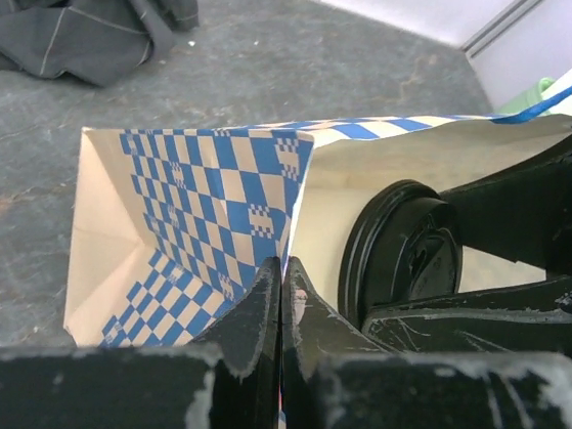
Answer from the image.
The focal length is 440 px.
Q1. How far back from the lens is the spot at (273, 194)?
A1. Its depth is about 14.5 cm.

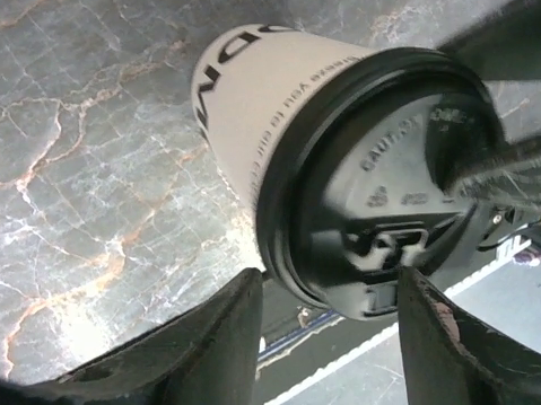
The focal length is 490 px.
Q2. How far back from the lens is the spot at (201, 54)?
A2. Its depth is about 21.7 cm.

